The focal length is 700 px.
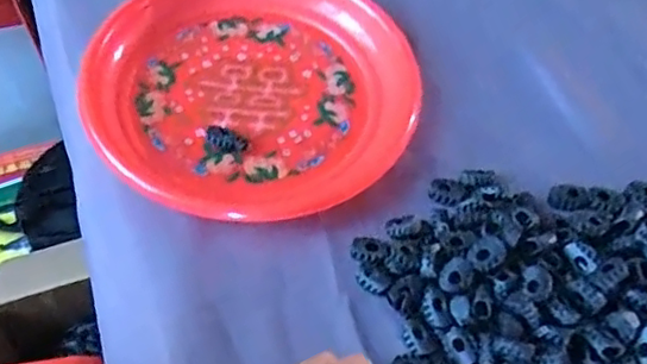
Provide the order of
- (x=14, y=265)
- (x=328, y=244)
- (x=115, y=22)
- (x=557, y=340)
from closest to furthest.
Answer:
(x=557, y=340) → (x=328, y=244) → (x=115, y=22) → (x=14, y=265)

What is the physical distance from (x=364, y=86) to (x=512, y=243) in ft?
0.530

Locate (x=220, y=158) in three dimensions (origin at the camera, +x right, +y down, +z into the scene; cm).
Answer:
(-7.0, -1.6, 47.3)

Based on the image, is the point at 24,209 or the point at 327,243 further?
the point at 24,209

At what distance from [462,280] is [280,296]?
0.106m

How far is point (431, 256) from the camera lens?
0.425 meters

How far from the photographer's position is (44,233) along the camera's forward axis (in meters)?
0.941

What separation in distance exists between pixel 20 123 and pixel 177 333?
4.166 ft

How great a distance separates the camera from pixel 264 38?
0.537 meters

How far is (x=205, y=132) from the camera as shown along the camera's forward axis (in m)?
0.483

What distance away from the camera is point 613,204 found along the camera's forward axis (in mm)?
460

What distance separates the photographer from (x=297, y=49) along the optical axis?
535 millimetres

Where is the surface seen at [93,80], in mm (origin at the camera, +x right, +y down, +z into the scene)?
(-160, -71, 480)

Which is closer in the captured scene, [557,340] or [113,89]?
[557,340]

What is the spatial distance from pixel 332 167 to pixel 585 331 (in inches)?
7.16

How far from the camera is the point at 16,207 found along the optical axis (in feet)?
3.175

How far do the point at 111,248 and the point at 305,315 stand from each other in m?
0.135

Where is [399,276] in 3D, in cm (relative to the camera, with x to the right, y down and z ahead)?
(4.5, 5.7, 42.6)

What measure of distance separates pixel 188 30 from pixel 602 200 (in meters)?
0.314

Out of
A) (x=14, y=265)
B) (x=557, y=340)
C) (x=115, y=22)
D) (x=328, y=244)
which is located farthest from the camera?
(x=14, y=265)

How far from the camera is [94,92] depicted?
1.561ft

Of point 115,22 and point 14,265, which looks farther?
point 14,265

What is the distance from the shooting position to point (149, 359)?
40.4cm
